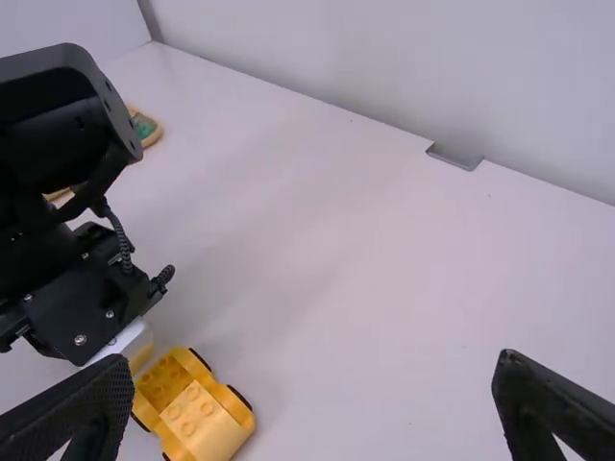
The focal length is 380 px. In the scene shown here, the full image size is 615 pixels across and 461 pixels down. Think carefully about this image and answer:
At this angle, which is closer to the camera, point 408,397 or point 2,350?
point 2,350

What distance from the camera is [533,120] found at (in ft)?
1.36

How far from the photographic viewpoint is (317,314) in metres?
0.34

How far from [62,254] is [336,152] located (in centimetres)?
35.5

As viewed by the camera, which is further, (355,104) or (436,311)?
(355,104)

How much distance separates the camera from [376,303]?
33.9cm

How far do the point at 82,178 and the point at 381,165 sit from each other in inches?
13.69

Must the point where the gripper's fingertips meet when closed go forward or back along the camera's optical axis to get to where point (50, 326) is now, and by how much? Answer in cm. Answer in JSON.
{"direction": "forward", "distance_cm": 10.7}

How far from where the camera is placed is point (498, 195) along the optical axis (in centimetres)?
41.5

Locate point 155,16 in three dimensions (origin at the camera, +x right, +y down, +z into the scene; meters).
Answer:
(-0.341, -0.486, 0.830)

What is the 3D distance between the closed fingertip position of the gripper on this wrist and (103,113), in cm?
17.2

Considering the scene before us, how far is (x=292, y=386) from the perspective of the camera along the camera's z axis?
296 mm

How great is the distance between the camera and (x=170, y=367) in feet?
0.95

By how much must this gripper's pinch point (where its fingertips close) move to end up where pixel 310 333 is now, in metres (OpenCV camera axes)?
(0.001, 0.050, 0.230)

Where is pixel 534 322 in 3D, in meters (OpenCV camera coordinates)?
(0.188, 0.073, 0.311)

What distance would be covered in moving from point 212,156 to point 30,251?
34.2cm

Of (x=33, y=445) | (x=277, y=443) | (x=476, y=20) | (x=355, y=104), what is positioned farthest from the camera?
(x=355, y=104)

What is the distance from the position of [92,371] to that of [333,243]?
12.58 inches

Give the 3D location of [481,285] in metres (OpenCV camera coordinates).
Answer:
(0.157, 0.046, 0.340)

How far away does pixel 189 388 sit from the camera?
264mm

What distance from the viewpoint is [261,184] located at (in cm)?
46.6

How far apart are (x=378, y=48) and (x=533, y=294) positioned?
0.36 m

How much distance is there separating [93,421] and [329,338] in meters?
0.25

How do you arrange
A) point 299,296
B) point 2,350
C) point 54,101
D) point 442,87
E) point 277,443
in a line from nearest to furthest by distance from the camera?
point 54,101 → point 2,350 → point 277,443 → point 299,296 → point 442,87

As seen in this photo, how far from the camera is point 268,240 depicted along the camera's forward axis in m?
0.40

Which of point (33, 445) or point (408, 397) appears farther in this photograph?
point (408, 397)

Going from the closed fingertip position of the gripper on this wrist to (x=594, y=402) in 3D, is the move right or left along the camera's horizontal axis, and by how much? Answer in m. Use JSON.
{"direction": "right", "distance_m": 0.049}
